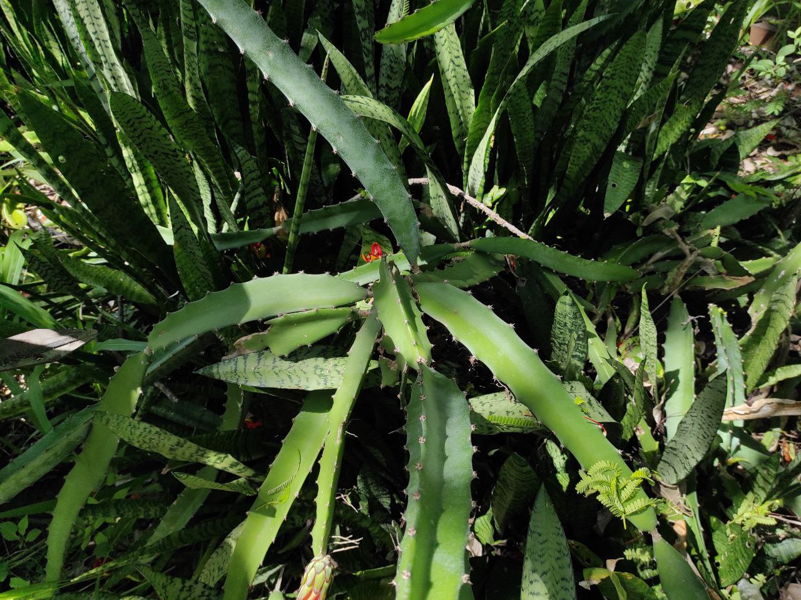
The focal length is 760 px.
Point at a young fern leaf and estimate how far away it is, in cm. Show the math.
Pixel: (616, 488)
Edge pixels: (578, 473), (657, 506)
Span in pixels = √((657 − 578)² + (506 − 473)²) = 86 px
Real span ≈ 9.0 cm
Distance = focal length × real span ÷ span in pixels = 760 × 9.0 ÷ 86 = 79.5 cm
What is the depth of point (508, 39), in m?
1.098
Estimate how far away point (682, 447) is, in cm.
91.9
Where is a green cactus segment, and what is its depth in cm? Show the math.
Pixel: (523, 377)
Edge pixels: (432, 283), (655, 526)
Span in pixels = √((655 − 432)² + (526 − 283)²) = 330 px
Real span ≈ 37.1 cm
Distance = focal length × real span ÷ span in pixels = 760 × 37.1 ÷ 330 = 85.4 cm
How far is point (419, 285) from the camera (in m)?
0.943
